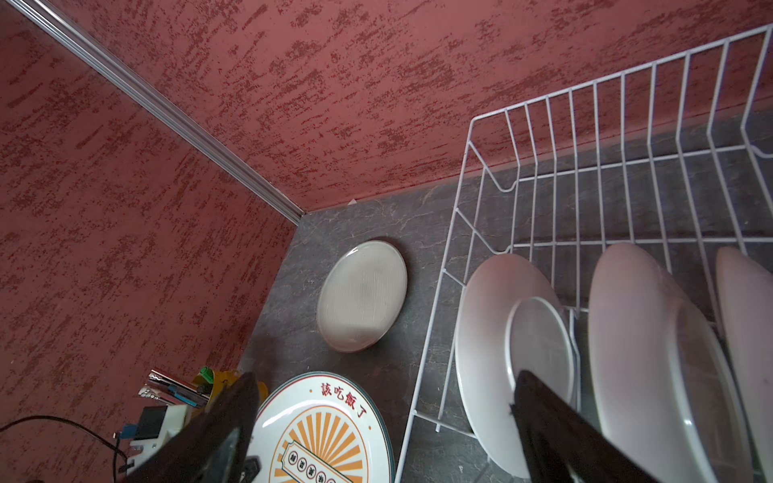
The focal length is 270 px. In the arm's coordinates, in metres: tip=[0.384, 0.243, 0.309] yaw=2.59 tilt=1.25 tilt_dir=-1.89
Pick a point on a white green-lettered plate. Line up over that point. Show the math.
White green-lettered plate: pixel (320, 438)
Spot straight below the gripper: (544, 455)
Error right in the image: about -0.239 m
Error up in the image: about 0.018 m
Image right, in the arm's axes = (cos(yaw), sin(yaw)) = (cos(2.59), sin(2.59)) = (-0.852, 0.524)
Image up, in the arm's axes = (-sin(yaw), cos(yaw)) = (-0.524, -0.852)
Move = error right * image right + error up * image up = -0.239 * (-0.852, 0.524) + 0.018 * (-0.524, -0.852) = (0.194, -0.141) m
New position = tip + move = (0.384, 0.243) + (0.194, -0.141) = (0.578, 0.102) m
Length of the move = sqrt(0.194^2 + (-0.141)^2) = 0.240 m
Lined up already (within 0.02 m)? 0.240 >= 0.02, so no
